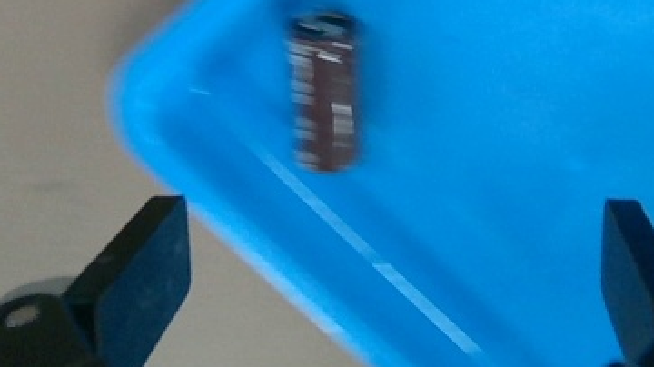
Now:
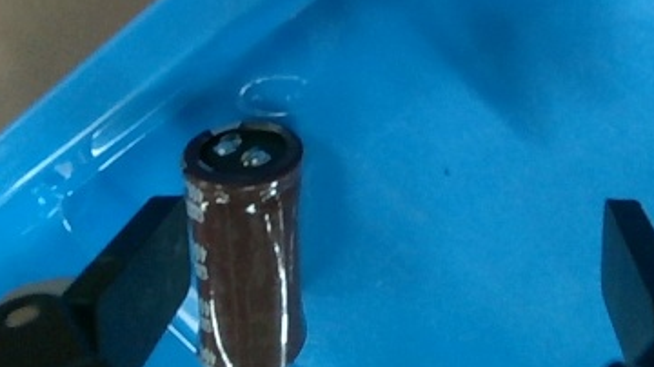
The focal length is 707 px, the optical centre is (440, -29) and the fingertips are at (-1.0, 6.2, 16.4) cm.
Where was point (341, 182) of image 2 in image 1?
[383, 51]
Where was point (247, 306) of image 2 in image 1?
[329, 121]
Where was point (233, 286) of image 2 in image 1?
[320, 107]
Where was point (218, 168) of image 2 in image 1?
[309, 35]
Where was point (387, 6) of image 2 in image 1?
out of view
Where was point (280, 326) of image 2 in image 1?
[350, 136]
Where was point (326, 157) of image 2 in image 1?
[375, 34]
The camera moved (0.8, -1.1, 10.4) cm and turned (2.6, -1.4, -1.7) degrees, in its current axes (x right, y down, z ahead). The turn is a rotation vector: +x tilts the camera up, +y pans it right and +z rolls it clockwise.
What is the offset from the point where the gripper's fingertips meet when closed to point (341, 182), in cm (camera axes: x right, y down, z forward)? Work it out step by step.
Same point in image 1: (383, 51)
Lens distortion: small
Without the rotation = (383, 51) rotated by (-2.6, 1.4, 1.7) degrees = (397, 82)
Parallax in y = 82 - 182 = -100 px
Pixels from centre = 82 - (-29) = 111 px
Depth = (focal length * move down - pixels from centre * move ahead) / parallax = (707 * (-1.1) - 111 * 10.4) / (-100) = (-777.7 - 1154.4) / (-100) = -1932.1 / (-100) = 19.3 cm
Right of the camera = (x - centre x) * depth / focal length = (341 - 440) * 19.3 / 707 = -2.7 cm
Down from the camera = (y - centre y) * depth / focal length = (182 - (-29)) * 19.3 / 707 = 5.8 cm
From the fingertips = (right, down, depth) - fingertips = (-2.7, 5.8, 19.3) - (-1.0, 6.2, 16.4) = (-1.7, -0.4, 2.9) cm
Between the fingers? no
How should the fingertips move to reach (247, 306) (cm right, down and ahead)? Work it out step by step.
Same point in image 1: (329, 121)
Lens distortion: small
Without the rotation = (329, 121) rotated by (-2.6, 1.4, 1.7) degrees = (341, 151)
Parallax in y = 151 - 306 = -155 px
Pixels from centre = 151 - (-29) = 180 px
Depth = (focal length * move down - pixels from centre * move ahead) / parallax = (707 * (-1.1) - 180 * 10.4) / (-155) = (-777.7 - 1872) / (-155) = -2649.7 / (-155) = 17.1 cm
Right of the camera = (x - centre x) * depth / focal length = (247 - 440) * 17.1 / 707 = -4.7 cm
Down from the camera = (y - centre y) * depth / focal length = (306 - (-29)) * 17.1 / 707 = 8.1 cm
From the fingertips = (right, down, depth) - fingertips = (-4.7, 8.1, 17.1) - (-1.0, 6.2, 16.4) = (-3.7, 1.9, 0.7) cm
Between the fingers? no
